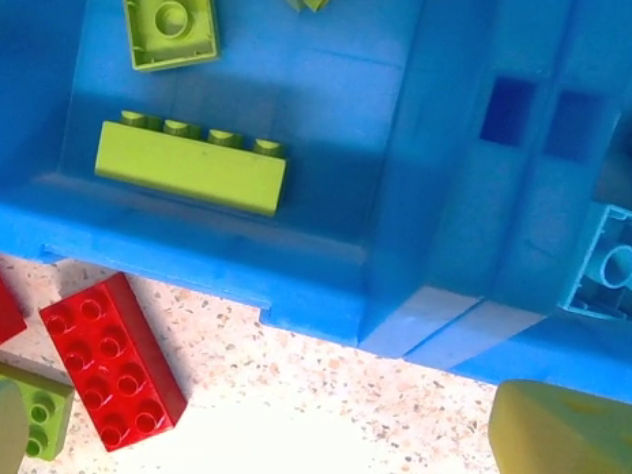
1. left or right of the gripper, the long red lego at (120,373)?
left
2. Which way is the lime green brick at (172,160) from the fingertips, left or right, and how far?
0.03 metres to the left
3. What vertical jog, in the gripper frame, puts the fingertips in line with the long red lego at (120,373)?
0.08 metres down
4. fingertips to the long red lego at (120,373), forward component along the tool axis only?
approximately 0.09 metres
